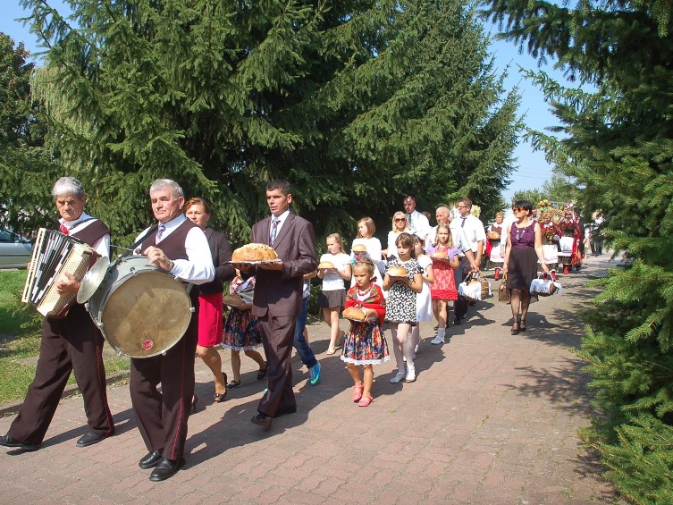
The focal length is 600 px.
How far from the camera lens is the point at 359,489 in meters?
4.08

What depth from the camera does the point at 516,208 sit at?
9.59 metres

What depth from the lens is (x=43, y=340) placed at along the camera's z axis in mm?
4907

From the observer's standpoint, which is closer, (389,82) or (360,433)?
(360,433)

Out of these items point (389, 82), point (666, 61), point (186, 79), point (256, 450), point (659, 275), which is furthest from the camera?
point (389, 82)

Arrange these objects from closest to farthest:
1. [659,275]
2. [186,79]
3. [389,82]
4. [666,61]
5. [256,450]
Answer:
[659,275] < [666,61] < [256,450] < [186,79] < [389,82]

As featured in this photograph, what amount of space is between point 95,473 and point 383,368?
396 centimetres

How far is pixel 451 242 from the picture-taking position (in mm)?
9848

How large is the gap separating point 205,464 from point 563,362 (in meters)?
4.87

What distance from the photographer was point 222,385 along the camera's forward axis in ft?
20.2

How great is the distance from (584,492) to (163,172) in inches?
262

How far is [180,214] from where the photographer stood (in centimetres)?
452

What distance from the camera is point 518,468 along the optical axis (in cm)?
440

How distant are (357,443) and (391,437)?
0.32 m

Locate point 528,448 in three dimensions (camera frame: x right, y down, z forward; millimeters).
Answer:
(1525, 1554, 4796)

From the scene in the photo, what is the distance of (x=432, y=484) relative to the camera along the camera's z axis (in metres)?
4.15

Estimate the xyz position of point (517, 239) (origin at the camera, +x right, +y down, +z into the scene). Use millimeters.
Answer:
(2884, -199, 9605)

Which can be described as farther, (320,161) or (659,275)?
(320,161)

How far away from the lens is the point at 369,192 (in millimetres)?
11479

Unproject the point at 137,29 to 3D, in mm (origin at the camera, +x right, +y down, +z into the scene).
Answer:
(-3161, -3542, 9487)

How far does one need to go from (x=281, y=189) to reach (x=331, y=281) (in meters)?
3.03

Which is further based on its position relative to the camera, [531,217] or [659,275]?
[531,217]

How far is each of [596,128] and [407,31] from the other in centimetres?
587
